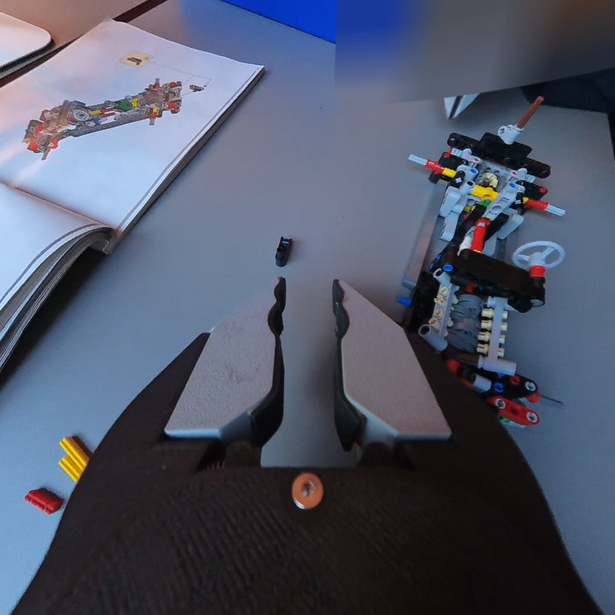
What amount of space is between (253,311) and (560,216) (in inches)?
11.61

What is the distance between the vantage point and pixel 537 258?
0.15 meters

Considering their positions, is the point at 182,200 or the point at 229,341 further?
the point at 182,200

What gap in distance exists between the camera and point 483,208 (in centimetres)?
18.6

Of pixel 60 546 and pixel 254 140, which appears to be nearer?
pixel 60 546

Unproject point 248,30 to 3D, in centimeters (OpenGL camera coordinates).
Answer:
(-7.6, 35.5, -33.7)

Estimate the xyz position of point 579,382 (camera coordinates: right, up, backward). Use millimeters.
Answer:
(178, -49, -173)

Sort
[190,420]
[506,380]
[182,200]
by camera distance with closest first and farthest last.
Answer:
[190,420] → [506,380] → [182,200]

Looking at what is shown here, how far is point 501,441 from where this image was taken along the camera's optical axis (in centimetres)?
6.2

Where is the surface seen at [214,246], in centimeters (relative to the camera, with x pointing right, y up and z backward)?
(-7.0, 4.6, -19.7)

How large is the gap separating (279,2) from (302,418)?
485mm

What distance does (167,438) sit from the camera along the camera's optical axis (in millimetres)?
63

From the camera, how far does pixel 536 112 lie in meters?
0.31

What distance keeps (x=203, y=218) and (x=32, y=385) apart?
0.477 ft

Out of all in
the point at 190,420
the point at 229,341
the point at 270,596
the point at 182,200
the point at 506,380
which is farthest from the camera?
the point at 182,200

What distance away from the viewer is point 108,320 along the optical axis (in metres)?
0.17

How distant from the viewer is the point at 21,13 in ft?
1.02

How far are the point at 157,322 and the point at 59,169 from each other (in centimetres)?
16.1

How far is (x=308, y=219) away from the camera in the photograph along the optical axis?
0.21m

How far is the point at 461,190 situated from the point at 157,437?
251mm

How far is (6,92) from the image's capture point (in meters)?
0.24

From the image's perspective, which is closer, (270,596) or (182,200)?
(270,596)

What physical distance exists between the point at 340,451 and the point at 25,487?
15.6 cm
